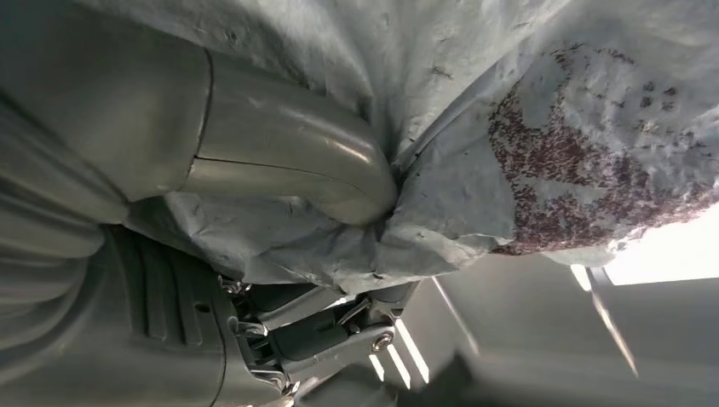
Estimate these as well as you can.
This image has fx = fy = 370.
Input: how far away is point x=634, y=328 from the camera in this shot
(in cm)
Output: about 181.5cm
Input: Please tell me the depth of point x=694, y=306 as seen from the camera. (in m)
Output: about 1.611m
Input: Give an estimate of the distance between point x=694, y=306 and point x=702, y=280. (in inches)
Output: about 5.0in
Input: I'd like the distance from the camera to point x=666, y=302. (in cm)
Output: about 168.5cm
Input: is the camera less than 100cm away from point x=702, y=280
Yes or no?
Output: no
